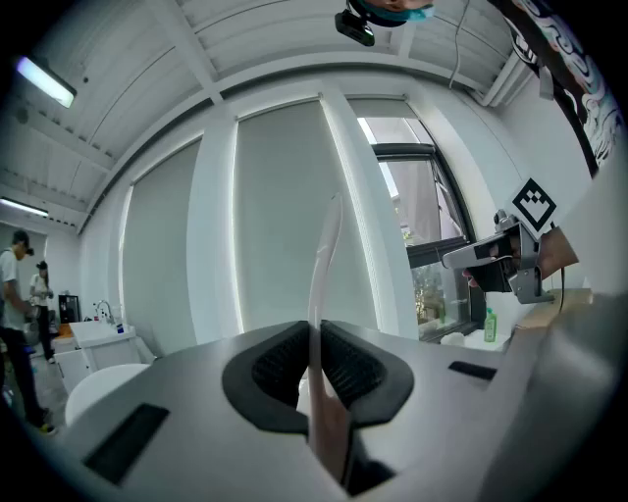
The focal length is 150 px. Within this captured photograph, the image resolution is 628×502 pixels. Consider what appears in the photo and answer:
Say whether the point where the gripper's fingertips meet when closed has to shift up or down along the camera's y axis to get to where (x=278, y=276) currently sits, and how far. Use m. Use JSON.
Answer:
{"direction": "down", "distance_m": 0.100}

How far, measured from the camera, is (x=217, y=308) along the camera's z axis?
2.274 feet

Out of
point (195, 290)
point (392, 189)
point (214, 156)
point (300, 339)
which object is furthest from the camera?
point (392, 189)

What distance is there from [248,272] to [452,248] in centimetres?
137.3

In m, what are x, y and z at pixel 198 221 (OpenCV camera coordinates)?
(-0.690, -0.173, 0.742)

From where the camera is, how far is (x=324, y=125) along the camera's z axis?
915 millimetres

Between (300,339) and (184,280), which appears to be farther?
(184,280)

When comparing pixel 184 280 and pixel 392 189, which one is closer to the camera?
pixel 184 280

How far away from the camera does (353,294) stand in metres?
0.785

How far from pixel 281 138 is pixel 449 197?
4.530 feet

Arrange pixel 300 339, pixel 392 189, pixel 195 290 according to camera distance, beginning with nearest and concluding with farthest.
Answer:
1. pixel 300 339
2. pixel 195 290
3. pixel 392 189

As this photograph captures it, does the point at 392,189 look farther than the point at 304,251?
Yes

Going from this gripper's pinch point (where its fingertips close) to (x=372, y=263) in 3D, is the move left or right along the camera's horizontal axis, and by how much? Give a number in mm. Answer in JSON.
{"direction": "right", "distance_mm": 297}

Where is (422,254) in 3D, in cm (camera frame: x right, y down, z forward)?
(68.6, 2.7, 82.8)

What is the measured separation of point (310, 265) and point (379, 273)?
363 millimetres

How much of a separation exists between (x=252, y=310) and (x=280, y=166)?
94.4 centimetres

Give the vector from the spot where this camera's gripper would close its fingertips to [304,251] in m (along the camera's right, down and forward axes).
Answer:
(-0.065, -0.046, 0.717)

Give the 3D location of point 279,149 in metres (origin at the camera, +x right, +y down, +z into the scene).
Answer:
(-0.255, -0.720, 0.924)

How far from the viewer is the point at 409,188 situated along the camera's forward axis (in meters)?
1.085

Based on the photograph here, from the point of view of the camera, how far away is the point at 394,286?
568mm

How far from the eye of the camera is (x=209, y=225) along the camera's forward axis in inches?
29.20

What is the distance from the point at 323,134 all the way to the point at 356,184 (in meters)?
0.512

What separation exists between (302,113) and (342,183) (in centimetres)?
77.6

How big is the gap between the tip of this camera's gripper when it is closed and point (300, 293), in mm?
729

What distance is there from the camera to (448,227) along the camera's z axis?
964 mm

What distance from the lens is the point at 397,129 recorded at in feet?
3.615

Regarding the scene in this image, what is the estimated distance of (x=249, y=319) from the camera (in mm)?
819
